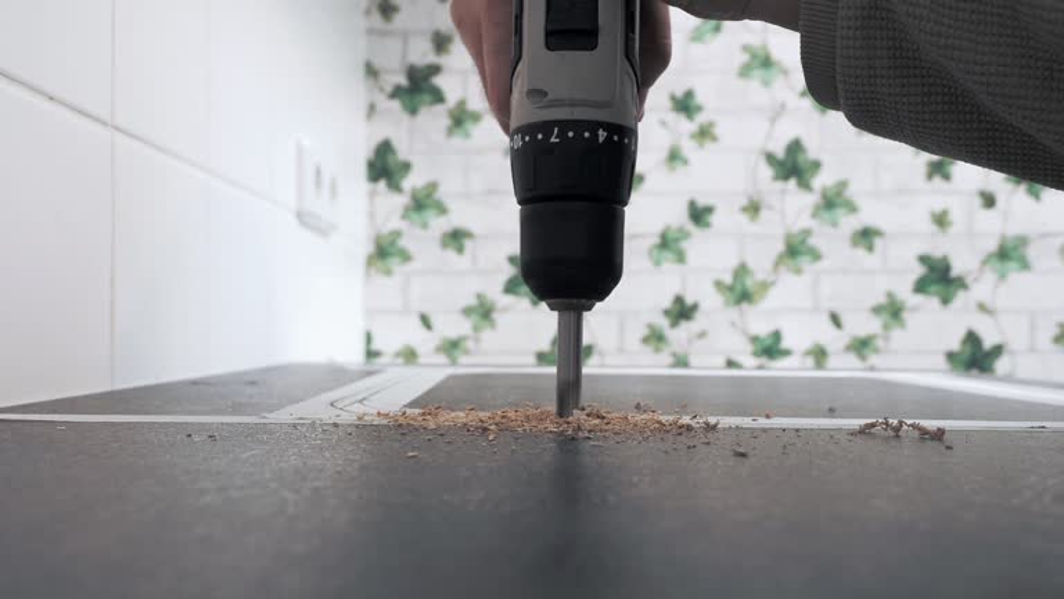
nearer item, the sawdust pile near 552,423 vs the spot at 81,284	the sawdust pile near 552,423
nearer item, the spot at 18,276 vs the drill bit	the drill bit
distance camera to the numbers on torque collar	14.9 inches
